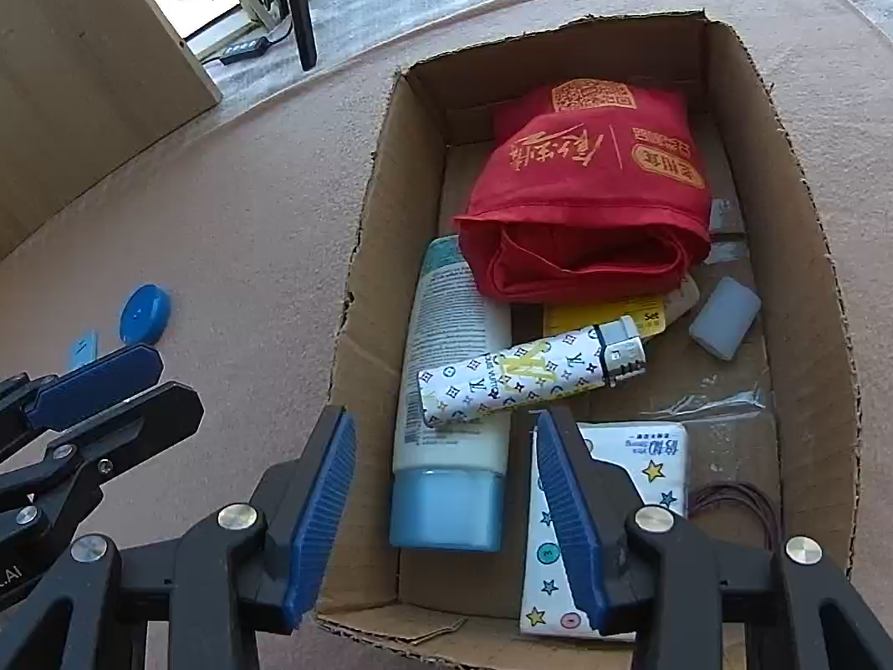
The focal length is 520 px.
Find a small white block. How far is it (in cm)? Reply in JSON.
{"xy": [727, 318], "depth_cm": 18.5}
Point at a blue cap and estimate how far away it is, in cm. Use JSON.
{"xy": [145, 316], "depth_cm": 32.8}
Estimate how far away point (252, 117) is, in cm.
41.5
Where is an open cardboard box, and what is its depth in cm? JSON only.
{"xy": [814, 242], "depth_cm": 14.0}
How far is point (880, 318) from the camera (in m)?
0.168
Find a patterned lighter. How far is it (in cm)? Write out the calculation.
Pixel: (530, 372)
Edge pixels: (419, 404), (642, 344)
Size in pixels = √((642 − 419)² + (404 − 344)²) = 231 px
Actual size ≈ 8.2 cm
Depth = focal length × actual size / size in pixels = 520 × 8.2 / 231 = 18.5 cm
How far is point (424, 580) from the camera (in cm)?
19.2
